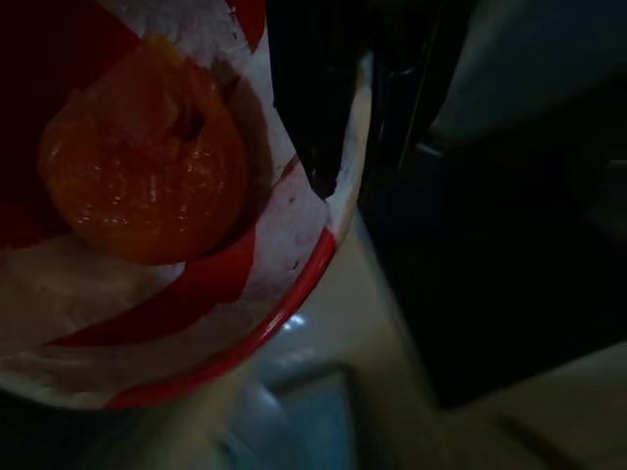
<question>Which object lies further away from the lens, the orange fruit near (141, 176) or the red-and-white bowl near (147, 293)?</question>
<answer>the red-and-white bowl</answer>
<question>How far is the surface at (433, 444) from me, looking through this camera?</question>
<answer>73.9 cm</answer>
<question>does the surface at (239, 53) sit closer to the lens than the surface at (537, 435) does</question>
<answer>yes</answer>
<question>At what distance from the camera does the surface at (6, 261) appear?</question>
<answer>14.6 cm</answer>
